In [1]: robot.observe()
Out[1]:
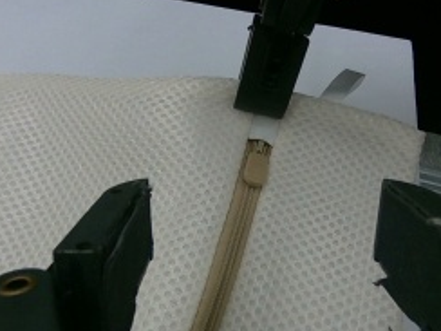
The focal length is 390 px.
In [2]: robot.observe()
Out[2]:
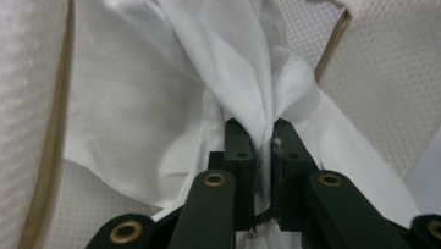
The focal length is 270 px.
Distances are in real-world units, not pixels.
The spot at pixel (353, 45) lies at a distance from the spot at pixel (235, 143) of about 11 cm.
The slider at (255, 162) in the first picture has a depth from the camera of 18 cm.
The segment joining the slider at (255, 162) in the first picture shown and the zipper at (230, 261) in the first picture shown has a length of 5 cm.
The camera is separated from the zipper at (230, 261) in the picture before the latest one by 16 cm.
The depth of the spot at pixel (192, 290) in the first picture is 16 cm.
